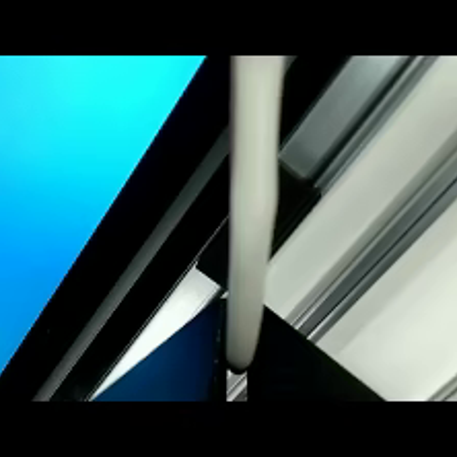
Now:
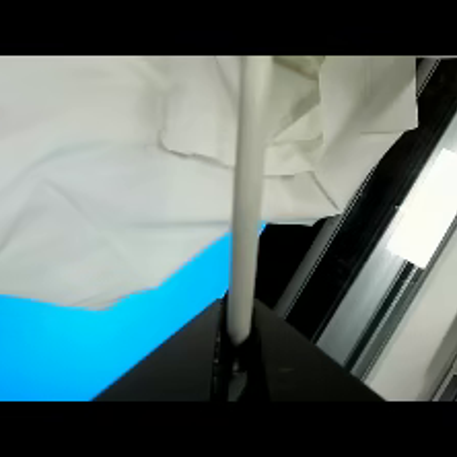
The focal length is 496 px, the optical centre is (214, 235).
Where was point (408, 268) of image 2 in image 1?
out of view
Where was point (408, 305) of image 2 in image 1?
out of view
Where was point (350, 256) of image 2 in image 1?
out of view
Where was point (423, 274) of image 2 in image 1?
out of view
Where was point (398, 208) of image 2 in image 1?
out of view
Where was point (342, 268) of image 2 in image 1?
out of view
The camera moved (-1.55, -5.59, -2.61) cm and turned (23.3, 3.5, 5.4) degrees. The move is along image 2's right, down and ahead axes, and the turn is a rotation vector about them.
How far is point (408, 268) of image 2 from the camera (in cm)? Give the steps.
Match in image 1: out of view, so can't triangulate
Estimated depth ≈ 35.8 cm
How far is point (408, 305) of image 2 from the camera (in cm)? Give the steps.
Match in image 1: out of view, so can't triangulate
Estimated depth ≈ 35.7 cm
